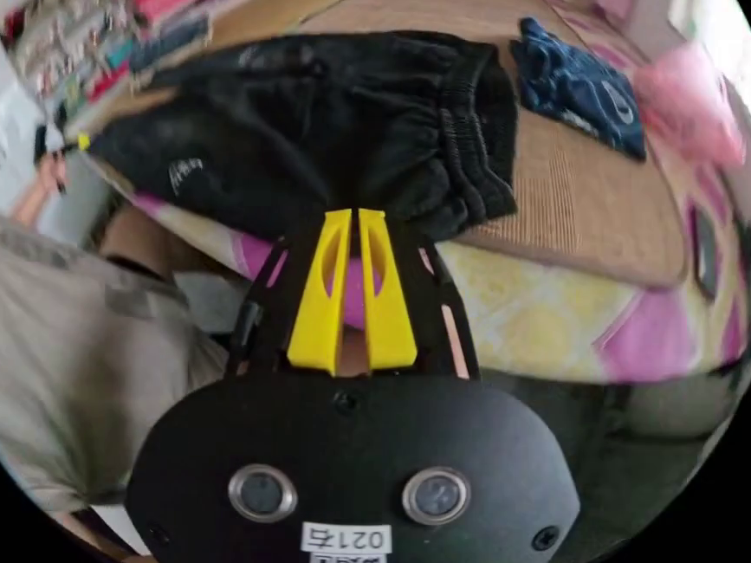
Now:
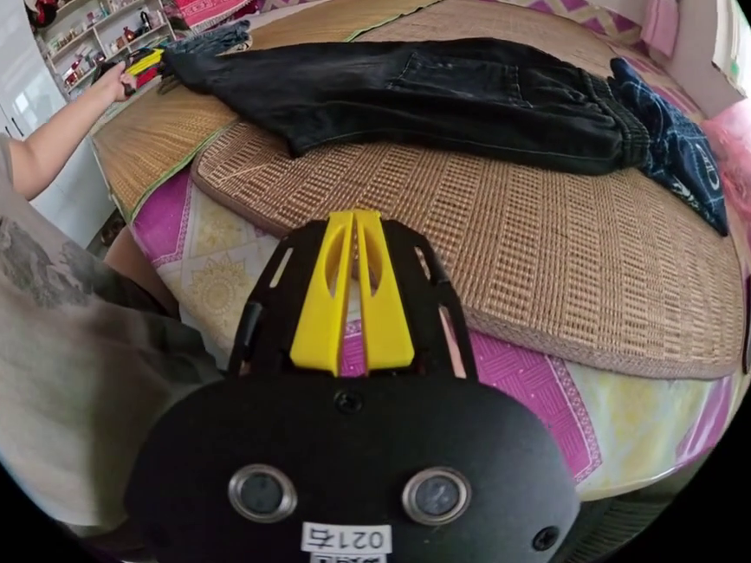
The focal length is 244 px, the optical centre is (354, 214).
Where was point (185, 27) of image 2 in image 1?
[148, 23]
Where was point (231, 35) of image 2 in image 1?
[194, 29]
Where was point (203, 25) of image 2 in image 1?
[165, 19]
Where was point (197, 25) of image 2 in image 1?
[159, 19]
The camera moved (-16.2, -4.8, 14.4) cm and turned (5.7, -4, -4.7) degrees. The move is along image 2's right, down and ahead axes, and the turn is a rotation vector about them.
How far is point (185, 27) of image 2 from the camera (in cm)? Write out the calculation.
In image 1: (148, 23)
Lens distortion: too large to triangulate
Estimated depth ≈ 289.5 cm
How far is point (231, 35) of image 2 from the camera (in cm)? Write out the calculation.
In image 1: (194, 29)
Lens distortion: too large to triangulate
Estimated depth ≈ 137.5 cm
